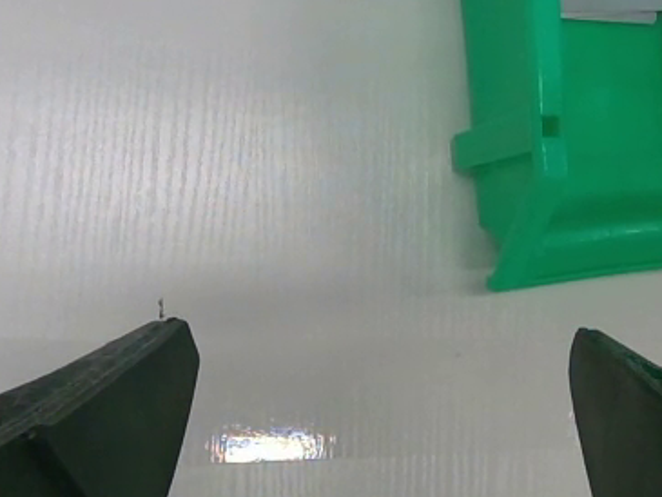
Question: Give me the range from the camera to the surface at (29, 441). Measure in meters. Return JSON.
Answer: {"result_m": 0.089}

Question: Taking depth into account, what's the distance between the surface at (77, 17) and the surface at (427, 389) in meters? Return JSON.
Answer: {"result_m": 0.196}

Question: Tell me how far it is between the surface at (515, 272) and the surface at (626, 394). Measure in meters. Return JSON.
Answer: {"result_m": 0.164}

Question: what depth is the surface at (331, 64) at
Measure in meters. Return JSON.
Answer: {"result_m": 0.285}

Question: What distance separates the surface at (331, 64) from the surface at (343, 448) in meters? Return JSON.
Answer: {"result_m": 0.154}

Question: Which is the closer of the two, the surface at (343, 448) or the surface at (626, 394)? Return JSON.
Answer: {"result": "surface at (626, 394)"}

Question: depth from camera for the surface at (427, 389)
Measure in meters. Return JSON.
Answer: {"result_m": 0.294}

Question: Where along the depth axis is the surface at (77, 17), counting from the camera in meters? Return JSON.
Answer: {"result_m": 0.268}

